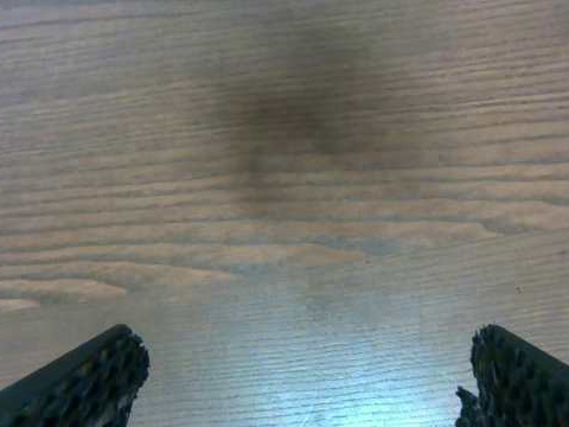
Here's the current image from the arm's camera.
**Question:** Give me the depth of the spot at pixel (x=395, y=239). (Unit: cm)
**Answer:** The camera is 25.0 cm from the spot at pixel (x=395, y=239).

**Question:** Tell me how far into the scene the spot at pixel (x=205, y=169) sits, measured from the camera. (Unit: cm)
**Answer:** Around 26.7 cm.

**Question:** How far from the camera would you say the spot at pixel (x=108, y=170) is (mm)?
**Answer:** About 273 mm from the camera.

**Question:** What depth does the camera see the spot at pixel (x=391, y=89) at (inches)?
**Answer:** Somewhere near 10.3 in.

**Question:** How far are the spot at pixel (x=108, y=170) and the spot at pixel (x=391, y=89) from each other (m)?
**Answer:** Best guess: 0.204 m.

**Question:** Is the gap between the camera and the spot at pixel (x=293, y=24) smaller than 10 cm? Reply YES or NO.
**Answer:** NO

